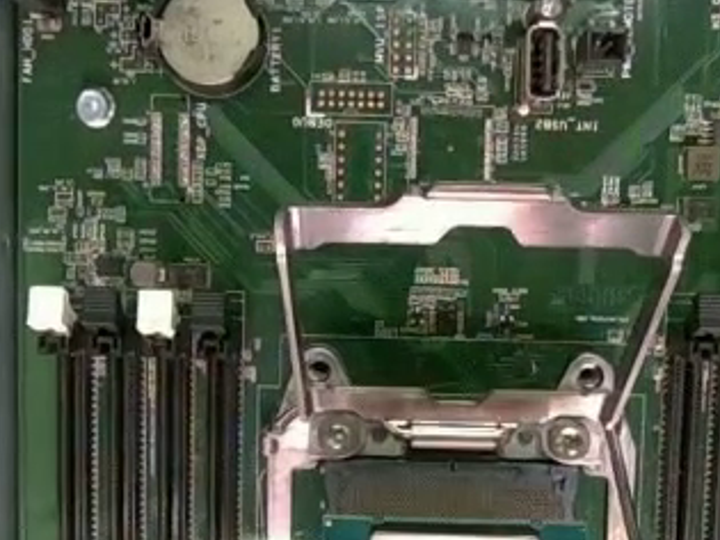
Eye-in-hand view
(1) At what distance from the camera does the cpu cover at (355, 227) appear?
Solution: 13.4 cm.
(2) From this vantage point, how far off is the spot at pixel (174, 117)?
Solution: 18.8 cm.
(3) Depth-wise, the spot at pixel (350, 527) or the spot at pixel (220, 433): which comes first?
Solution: The spot at pixel (350, 527).
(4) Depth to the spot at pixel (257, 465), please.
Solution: 18.7 cm.
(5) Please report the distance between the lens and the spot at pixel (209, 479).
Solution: 18.6 cm.
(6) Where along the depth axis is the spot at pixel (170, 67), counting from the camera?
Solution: 18.4 cm.
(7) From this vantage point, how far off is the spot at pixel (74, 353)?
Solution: 18.1 cm.
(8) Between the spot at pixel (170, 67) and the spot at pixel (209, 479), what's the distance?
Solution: 8.3 cm.
